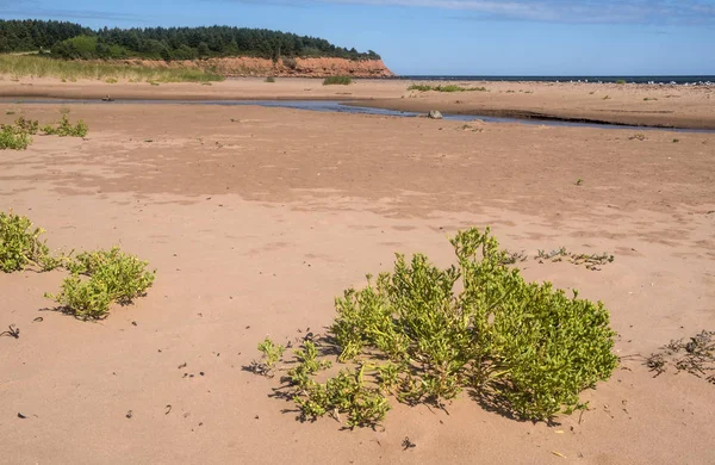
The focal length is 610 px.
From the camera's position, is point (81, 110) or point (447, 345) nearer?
point (447, 345)

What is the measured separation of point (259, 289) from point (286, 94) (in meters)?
36.0

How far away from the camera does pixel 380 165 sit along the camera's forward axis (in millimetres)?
11656

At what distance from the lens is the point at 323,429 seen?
3111mm

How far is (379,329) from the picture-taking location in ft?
12.0

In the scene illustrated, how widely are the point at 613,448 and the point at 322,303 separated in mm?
2376

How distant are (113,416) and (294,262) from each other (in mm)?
2722

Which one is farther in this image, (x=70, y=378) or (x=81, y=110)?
(x=81, y=110)

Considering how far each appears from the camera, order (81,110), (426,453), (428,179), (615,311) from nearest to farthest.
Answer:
(426,453)
(615,311)
(428,179)
(81,110)

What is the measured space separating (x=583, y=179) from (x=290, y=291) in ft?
23.4

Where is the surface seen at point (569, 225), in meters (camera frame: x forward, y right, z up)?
(7.41, 2.55, 0.08)

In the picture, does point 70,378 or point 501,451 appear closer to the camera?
point 501,451

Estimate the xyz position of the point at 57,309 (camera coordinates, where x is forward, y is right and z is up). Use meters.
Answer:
(4.37, -2.13, -0.55)

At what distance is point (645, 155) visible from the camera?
13.3 metres

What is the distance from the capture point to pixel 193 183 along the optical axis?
9508mm

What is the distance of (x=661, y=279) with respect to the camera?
5.52m

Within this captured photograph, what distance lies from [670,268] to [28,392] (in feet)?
17.7

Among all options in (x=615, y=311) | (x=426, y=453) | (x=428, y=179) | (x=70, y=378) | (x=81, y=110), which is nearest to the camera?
(x=426, y=453)

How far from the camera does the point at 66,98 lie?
3105cm

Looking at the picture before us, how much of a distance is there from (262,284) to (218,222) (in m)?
2.25

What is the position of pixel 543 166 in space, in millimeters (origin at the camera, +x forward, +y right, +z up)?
(11805, 3580, 1270)

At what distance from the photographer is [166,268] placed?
538cm

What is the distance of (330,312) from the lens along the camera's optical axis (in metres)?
4.60
